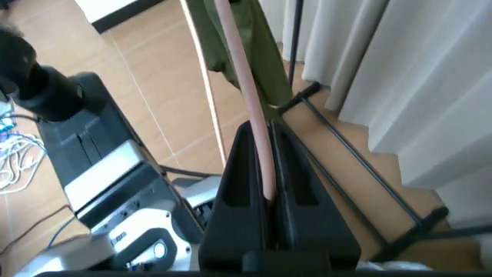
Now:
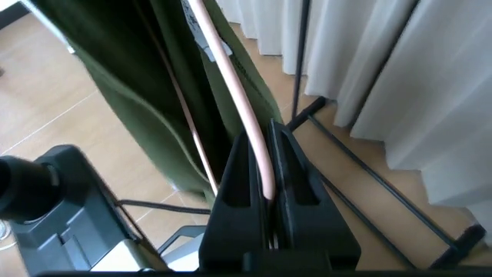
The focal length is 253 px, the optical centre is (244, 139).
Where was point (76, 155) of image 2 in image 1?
[97, 80]
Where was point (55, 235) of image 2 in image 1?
[75, 134]
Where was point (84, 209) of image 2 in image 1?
[99, 118]
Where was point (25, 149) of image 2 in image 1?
hidden
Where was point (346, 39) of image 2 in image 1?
[337, 23]
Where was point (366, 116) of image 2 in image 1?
[353, 100]
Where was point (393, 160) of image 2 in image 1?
[373, 143]
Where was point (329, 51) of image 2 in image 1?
[323, 35]
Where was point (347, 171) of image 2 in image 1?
[332, 151]
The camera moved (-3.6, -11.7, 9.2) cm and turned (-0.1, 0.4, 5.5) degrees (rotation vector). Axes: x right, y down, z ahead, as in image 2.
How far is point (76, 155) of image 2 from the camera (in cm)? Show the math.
Match in image 1: (97, 80)
Lens distortion: small
With the camera's turn undone = (97, 80) rotated by (0.1, -0.4, -5.5) degrees = (90, 94)
Disparity in y = 94 - 155 = -61 px
Pixels from centre = 94 - 139 = -45 px
Depth = (focal length * move down - pixels from centre * move ahead) / disparity = (253 * (-11.7) - (-45) * 9.2) / (-61) = (-2960.1 - (-414)) / (-61) = -2546.1 / (-61) = 41.7 cm
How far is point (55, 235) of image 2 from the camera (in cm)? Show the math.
Match in image 1: (75, 134)
Lens distortion: small
With the camera's turn undone = (75, 134) rotated by (0.1, -0.4, -5.5) degrees = (73, 150)
Disparity in y = 150 - 235 = -85 px
Pixels from centre = 150 - 139 = 11 px
Depth = (focal length * move down - pixels from centre * move ahead) / disparity = (253 * (-11.7) - 11 * 9.2) / (-85) = (-2960.1 - 101.2) / (-85) = -3061.3 / (-85) = 36.0 cm
